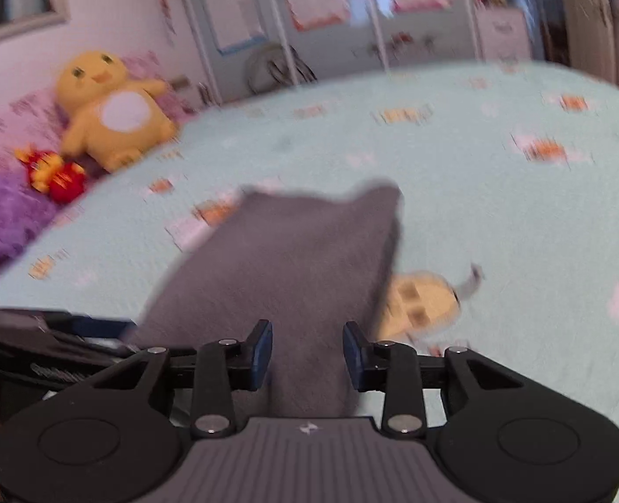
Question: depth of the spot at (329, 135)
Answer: 674 mm

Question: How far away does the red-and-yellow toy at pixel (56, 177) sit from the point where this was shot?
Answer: 909 mm

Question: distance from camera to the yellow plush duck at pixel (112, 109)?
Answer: 1079 mm

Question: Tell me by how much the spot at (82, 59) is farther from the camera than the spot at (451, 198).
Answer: 610 mm

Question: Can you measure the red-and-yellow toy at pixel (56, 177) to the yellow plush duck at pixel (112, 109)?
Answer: 370 mm

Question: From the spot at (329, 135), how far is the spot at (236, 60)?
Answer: 2061 mm

